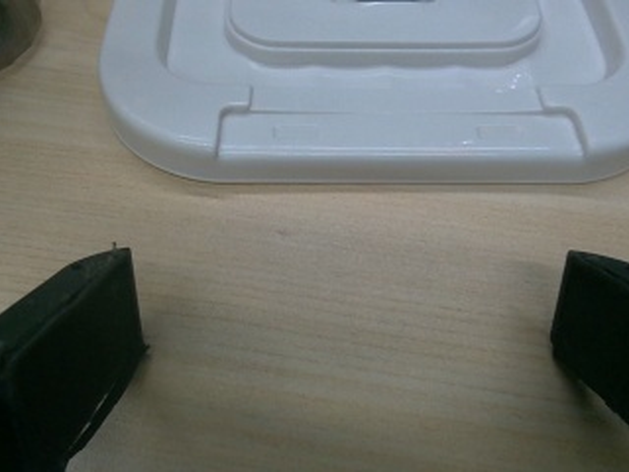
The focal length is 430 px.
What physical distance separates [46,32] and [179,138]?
0.081 metres

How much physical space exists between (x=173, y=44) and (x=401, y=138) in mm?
76

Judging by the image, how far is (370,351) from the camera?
0.312 ft

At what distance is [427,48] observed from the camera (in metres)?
0.124

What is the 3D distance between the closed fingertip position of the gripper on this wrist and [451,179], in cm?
3.6

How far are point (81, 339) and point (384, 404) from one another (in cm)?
6.0

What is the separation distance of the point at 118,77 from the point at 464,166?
0.095 metres

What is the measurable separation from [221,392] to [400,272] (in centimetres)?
4.9

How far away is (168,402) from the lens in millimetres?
89

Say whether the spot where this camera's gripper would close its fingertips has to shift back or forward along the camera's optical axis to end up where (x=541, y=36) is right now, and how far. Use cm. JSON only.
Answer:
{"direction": "forward", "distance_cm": 1.8}

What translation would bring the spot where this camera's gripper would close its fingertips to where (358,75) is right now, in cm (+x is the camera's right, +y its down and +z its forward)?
(0.6, -5.3, 1.2)

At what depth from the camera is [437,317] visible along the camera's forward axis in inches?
3.90

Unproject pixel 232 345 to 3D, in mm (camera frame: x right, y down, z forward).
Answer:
(-18, 24, 95)

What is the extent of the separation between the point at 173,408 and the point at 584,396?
87mm

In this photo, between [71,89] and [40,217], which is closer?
[40,217]

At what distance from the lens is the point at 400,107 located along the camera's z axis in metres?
0.116

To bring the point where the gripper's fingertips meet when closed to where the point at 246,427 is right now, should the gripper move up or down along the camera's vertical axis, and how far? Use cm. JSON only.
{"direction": "down", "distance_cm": 3.3}

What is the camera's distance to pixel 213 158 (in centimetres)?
10.7

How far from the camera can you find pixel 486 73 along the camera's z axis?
0.413 ft

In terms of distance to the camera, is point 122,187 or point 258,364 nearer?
point 258,364

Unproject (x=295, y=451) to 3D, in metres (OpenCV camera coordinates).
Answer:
(-0.004, 0.043, 0.086)

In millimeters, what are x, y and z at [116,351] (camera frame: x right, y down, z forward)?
(-34, 20, 73)

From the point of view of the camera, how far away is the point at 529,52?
5.03 inches

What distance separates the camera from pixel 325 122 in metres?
0.111
